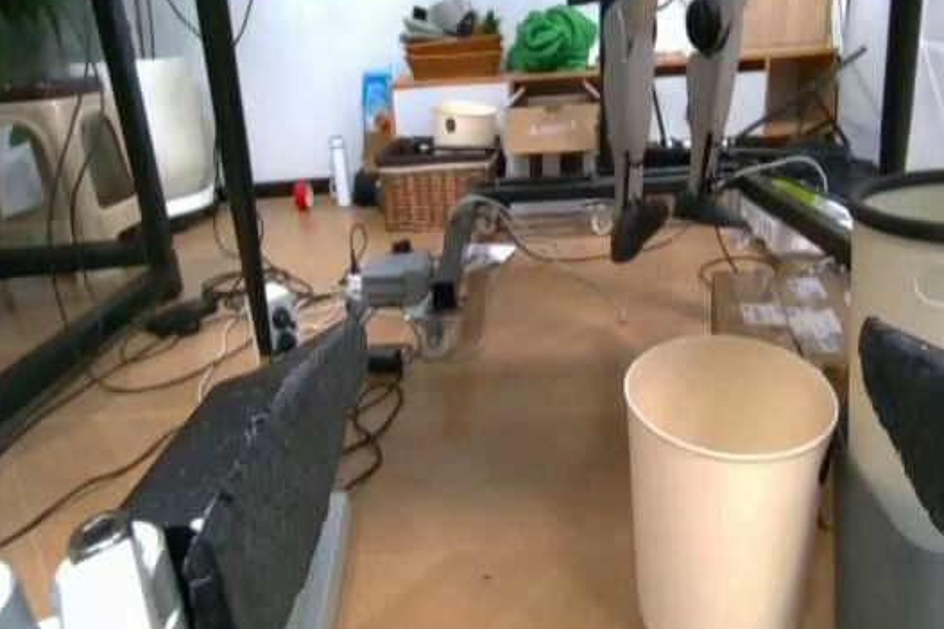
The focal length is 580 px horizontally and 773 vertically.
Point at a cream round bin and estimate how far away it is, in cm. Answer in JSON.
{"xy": [728, 504], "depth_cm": 55.5}
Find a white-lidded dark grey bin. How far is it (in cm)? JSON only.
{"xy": [916, 626], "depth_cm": 49.4}
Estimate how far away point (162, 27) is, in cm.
246.0
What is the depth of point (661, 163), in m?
2.08
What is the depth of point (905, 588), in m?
0.50
